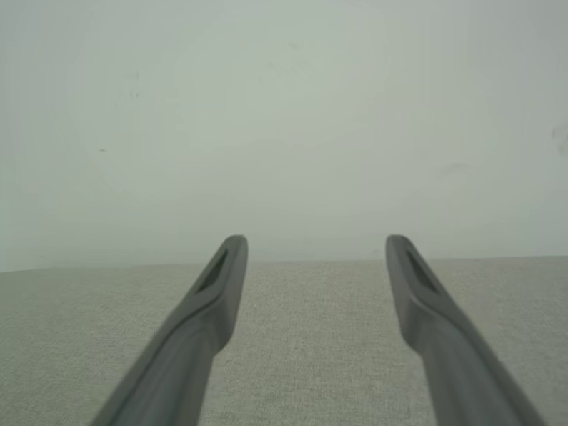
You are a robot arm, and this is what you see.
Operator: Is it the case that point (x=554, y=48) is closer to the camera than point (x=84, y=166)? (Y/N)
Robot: Y
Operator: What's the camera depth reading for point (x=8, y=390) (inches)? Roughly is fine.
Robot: 13
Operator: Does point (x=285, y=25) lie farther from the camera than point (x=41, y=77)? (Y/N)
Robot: N
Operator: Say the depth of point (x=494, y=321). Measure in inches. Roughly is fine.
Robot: 12
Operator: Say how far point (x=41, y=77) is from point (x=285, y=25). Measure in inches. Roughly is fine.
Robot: 19
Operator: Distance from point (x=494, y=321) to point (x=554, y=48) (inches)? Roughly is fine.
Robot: 17
